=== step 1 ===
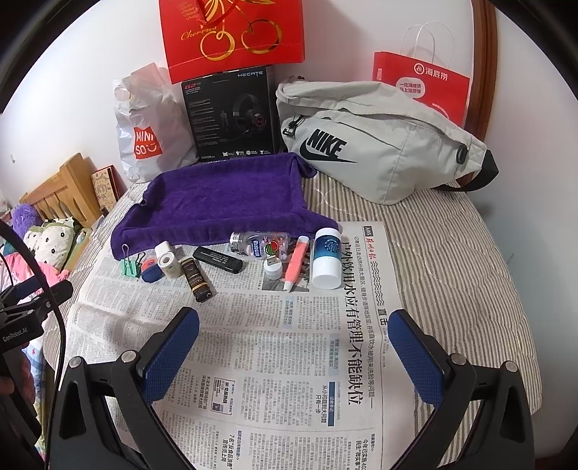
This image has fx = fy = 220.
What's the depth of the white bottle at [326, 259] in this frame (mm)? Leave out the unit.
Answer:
262
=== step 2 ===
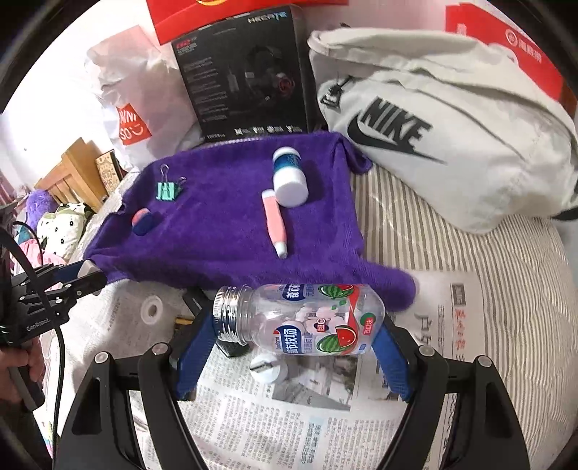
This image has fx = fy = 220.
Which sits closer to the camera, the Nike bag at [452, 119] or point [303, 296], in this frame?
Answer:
point [303, 296]
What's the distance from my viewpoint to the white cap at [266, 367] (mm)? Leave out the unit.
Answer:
141
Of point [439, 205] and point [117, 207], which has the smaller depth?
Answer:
point [439, 205]
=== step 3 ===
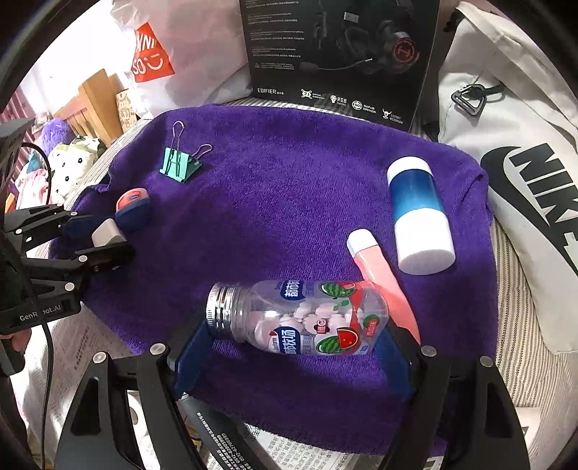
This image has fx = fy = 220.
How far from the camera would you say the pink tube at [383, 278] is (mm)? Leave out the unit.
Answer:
115
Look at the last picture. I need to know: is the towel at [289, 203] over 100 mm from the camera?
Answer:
Yes
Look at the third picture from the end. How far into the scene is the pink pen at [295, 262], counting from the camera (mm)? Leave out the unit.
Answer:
289
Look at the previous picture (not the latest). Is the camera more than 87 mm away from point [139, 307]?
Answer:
Yes
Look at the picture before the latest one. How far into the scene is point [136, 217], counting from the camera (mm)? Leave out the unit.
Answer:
256
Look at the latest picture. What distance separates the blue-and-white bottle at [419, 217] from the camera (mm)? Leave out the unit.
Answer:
109
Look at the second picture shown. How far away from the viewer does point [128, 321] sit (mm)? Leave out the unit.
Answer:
192
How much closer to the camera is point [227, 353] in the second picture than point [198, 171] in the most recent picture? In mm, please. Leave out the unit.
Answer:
26
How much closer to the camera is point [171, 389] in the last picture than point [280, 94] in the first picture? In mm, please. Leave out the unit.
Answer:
325
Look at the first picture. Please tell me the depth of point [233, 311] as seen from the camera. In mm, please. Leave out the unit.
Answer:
257
